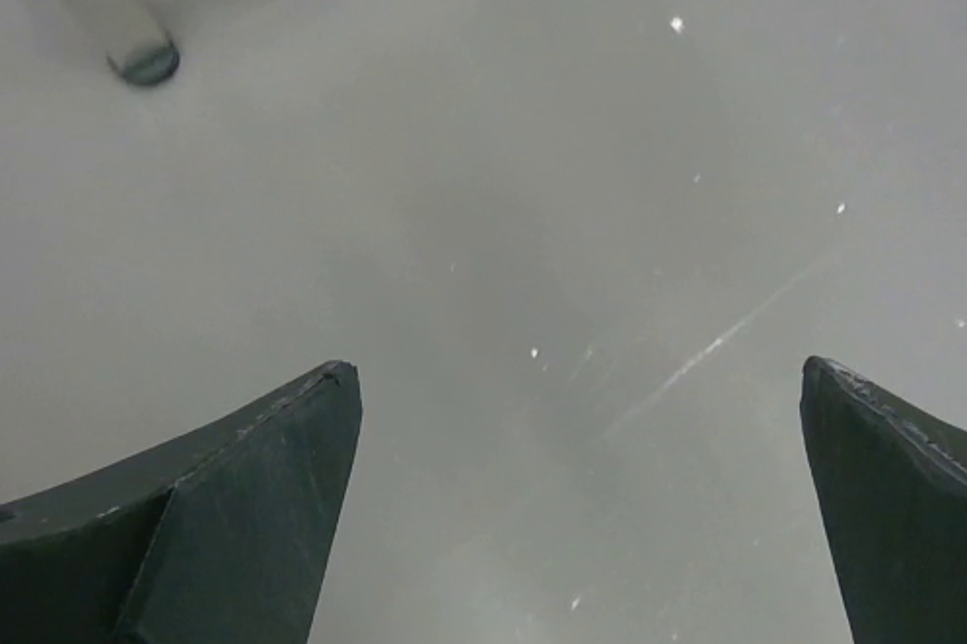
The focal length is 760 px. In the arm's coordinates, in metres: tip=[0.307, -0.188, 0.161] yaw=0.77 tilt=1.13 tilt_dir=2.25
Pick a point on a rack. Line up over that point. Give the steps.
Rack: at (137, 55)
Where the gripper would land: (510, 424)
Offset right in the picture ≈ -0.139 m
Offset up in the picture ≈ 0.128 m
Picture right, in the arm's axes = (cos(yaw), sin(yaw)) = (cos(0.77), sin(0.77)) = (0.718, 0.696)
Picture up, in the arm's axes = (-sin(yaw), cos(yaw)) = (-0.696, 0.718)
Move = offset right × picture right + offset up × picture up = -0.139 × (0.718, 0.696) + 0.128 × (-0.696, 0.718) = (-0.189, -0.005) m
New position = tip + move = (0.307, -0.188) + (-0.189, -0.005) = (0.118, -0.193) m
Distance to move = √((-0.189)² + (-0.005)²) = 0.189 m
Lined up before the move (within 0.02 m)? 0.189 ≥ 0.02, so no
